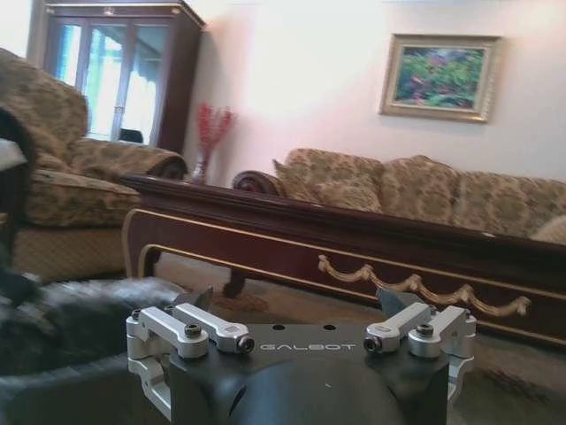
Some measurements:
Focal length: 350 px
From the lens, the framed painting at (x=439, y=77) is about 269 centimeters away.
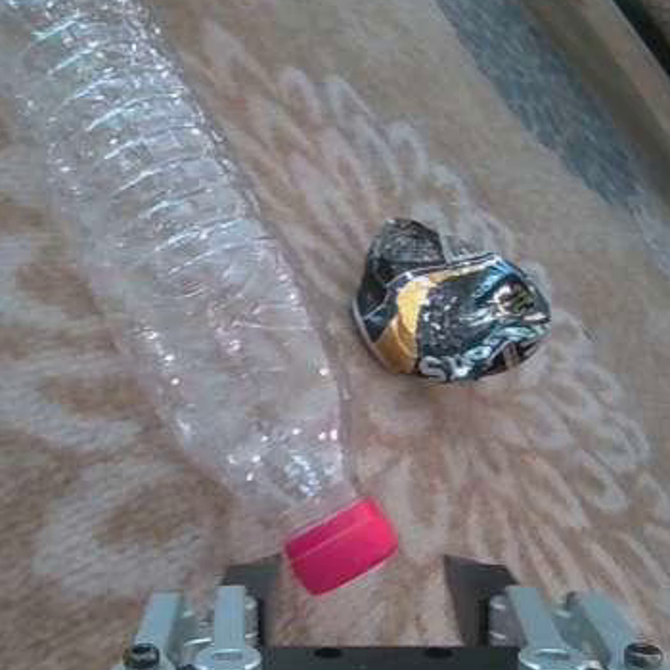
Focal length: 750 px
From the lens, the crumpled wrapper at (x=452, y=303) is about 35 centimeters away.
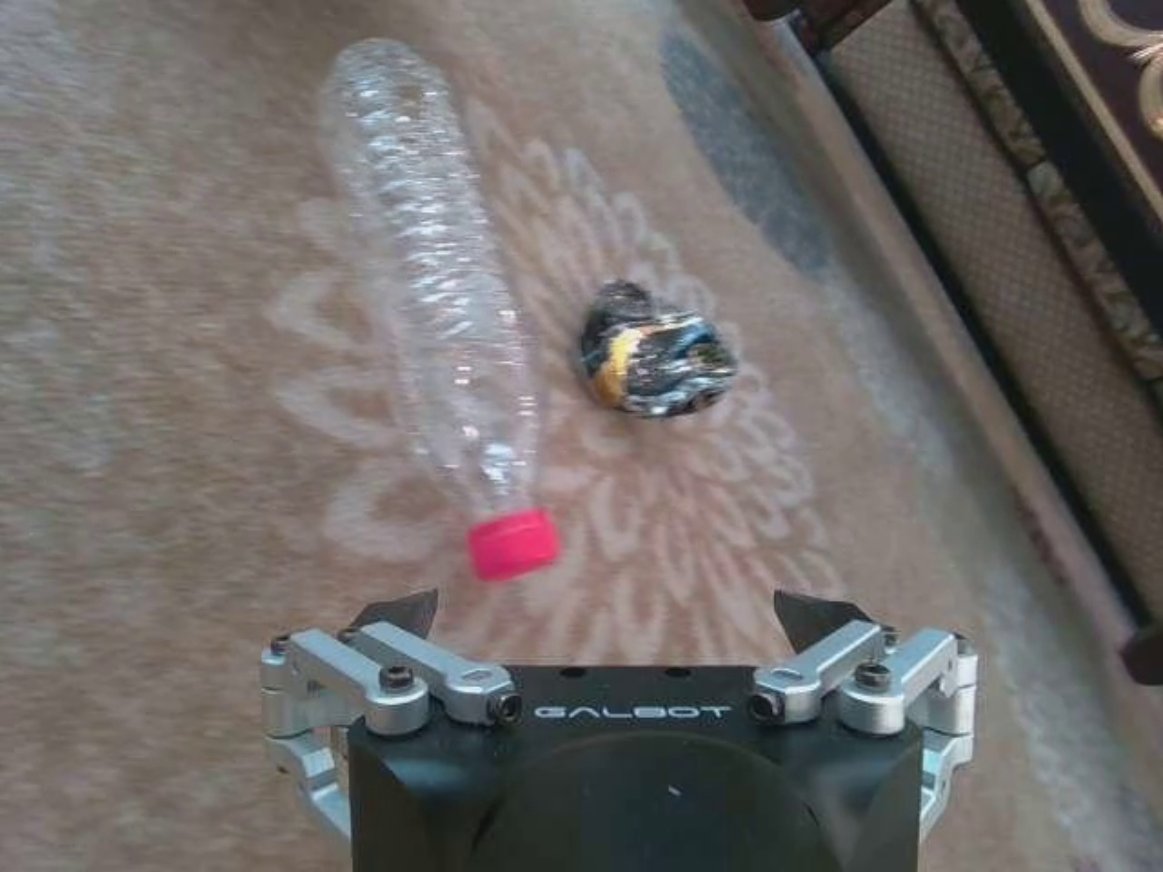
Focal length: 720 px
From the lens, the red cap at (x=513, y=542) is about 24 centimeters away.
